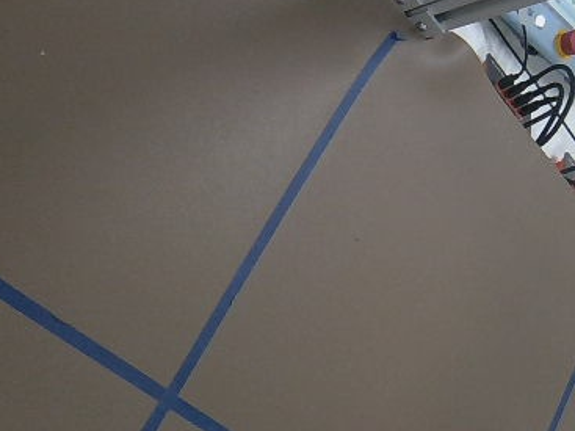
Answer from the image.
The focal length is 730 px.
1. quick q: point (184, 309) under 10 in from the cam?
No
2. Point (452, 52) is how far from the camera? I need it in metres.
0.655 m
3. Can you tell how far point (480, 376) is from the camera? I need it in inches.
26.4 in
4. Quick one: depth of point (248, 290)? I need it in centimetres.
53.6 cm
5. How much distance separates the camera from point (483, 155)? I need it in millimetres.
676 mm
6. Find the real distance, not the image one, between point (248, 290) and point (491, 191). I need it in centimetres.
27.6 cm
